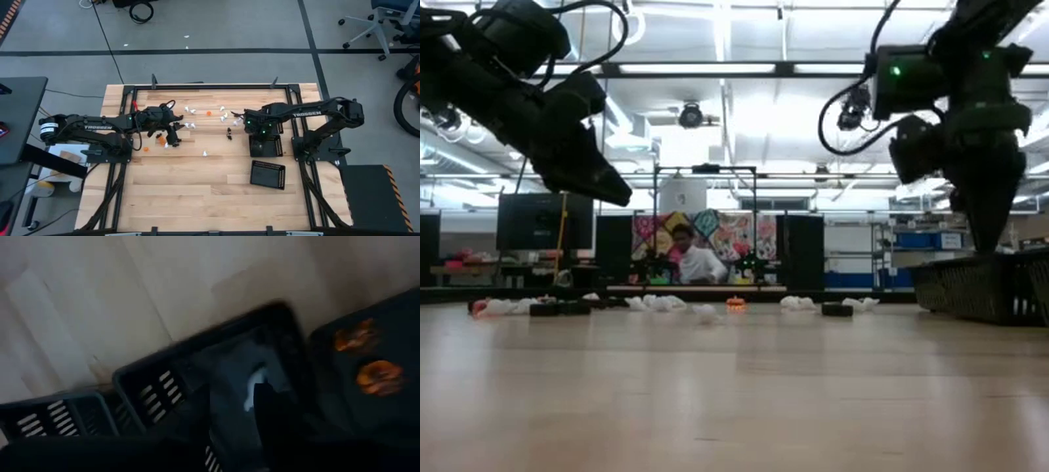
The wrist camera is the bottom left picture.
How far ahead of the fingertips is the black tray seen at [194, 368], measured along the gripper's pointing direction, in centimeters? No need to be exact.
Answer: 6 cm.
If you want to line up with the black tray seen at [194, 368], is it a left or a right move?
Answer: Left.
